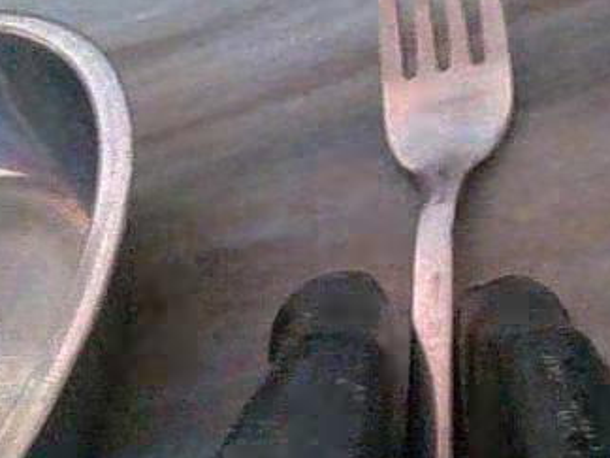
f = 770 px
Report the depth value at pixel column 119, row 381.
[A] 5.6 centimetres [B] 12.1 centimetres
[B] 12.1 centimetres
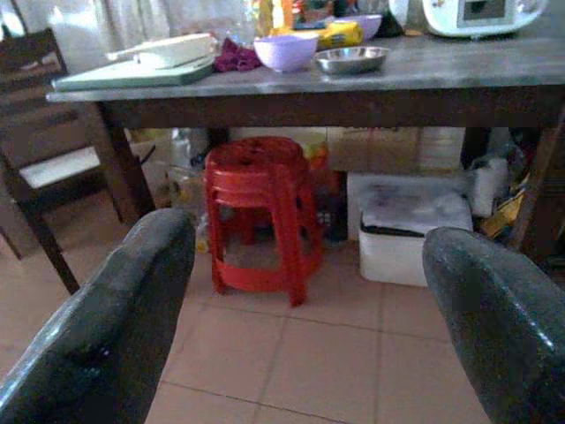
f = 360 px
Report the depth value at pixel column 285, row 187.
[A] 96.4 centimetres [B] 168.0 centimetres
[A] 96.4 centimetres
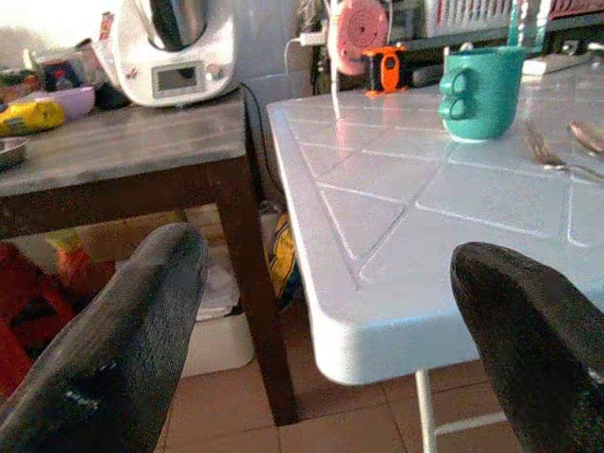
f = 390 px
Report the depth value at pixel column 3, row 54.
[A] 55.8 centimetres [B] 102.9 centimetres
[B] 102.9 centimetres
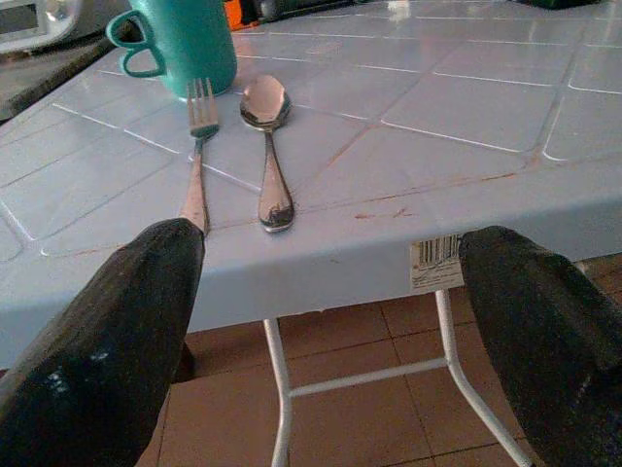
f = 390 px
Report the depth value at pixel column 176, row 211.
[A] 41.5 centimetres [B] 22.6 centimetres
[B] 22.6 centimetres
